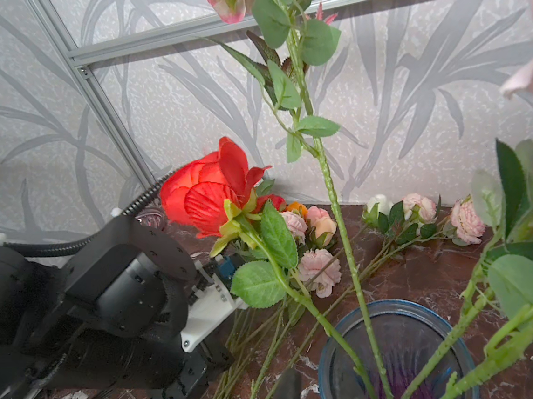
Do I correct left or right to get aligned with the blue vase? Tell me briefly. Right, as far as I can tell.
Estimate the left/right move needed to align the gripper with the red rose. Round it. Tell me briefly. About 7 cm left.
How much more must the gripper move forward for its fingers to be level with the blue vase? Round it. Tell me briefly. Roughly 11 cm ahead of the tips.
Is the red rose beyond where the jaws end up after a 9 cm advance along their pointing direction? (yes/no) Yes.
